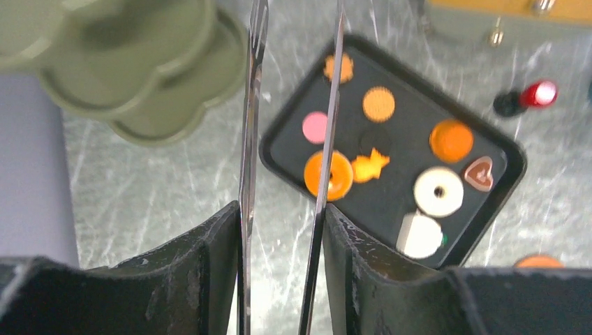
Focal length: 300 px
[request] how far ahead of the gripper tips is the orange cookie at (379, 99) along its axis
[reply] Still 0.284 metres.
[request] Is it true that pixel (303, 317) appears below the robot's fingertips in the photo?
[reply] Yes.
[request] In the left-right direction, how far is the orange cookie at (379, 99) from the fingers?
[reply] Roughly 0.128 metres right for the orange cookie at (379, 99).
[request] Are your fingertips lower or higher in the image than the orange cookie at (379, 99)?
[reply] In the image, the fingertips appear lower than the orange cookie at (379, 99).
